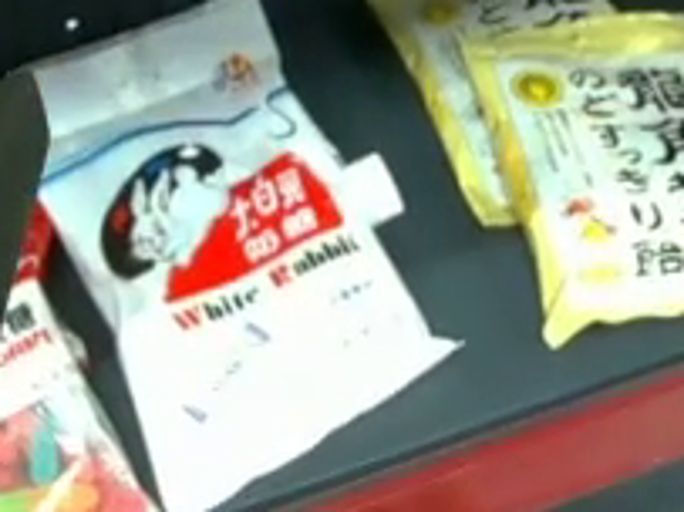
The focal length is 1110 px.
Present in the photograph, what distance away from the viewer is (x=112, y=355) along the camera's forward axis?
0.483 m

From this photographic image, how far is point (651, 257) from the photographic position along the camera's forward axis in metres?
0.498

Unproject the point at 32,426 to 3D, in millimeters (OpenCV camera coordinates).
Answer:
(-122, 67, 450)

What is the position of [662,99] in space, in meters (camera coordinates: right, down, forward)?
(0.163, -0.080, 0.556)

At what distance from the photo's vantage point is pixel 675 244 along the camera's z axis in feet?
1.646

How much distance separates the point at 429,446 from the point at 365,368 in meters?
0.042

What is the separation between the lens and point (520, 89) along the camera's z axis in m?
0.554

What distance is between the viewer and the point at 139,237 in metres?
0.479

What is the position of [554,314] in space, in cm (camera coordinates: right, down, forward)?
(9.4, 2.6, 49.1)

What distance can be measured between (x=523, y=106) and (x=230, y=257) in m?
0.171

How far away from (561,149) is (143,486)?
0.245m

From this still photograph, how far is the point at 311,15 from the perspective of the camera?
0.637 m

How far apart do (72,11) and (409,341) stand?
0.263m

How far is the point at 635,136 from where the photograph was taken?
1.767 feet

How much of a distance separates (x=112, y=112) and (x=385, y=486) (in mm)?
213

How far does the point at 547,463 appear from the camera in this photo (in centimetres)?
49.1

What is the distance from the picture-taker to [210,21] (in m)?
0.540
